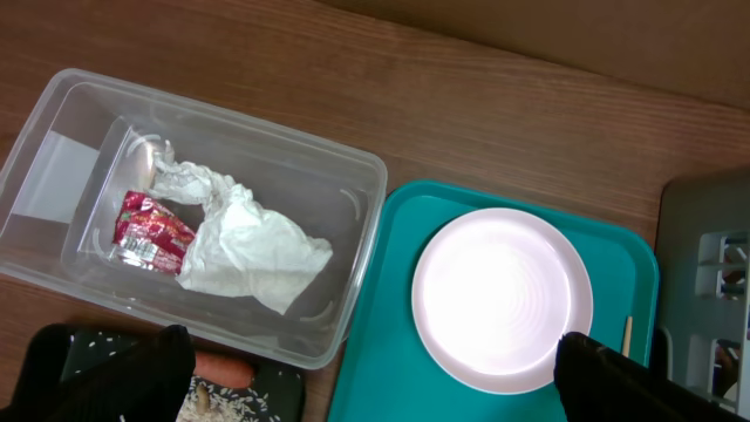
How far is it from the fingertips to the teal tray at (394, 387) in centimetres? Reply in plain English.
Approximately 33.3 cm.
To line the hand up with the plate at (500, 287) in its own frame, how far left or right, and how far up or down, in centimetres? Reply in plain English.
The alignment correction needed for the plate at (500, 287) in the gripper's frame is 13.3 cm to the right and 18.0 cm down.
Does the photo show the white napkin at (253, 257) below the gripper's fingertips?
No.
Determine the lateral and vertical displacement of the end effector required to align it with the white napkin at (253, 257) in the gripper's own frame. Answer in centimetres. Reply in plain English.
Move 12.1 cm to the left and 13.4 cm down.
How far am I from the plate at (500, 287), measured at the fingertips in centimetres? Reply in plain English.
The gap is 34.2 cm.
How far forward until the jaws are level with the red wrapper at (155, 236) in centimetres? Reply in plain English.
26.0 cm or so.
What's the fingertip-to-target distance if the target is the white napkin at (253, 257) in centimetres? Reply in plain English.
About 30.6 cm from the white napkin at (253, 257).
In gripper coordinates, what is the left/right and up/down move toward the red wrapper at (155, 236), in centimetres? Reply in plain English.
In the tool frame, pointing the fingers straight at the red wrapper at (155, 236) calls for a shift of 22.2 cm to the left and 11.7 cm down.
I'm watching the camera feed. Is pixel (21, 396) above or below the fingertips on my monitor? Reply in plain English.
Pixel (21, 396) appears below the fingertips in the picture.
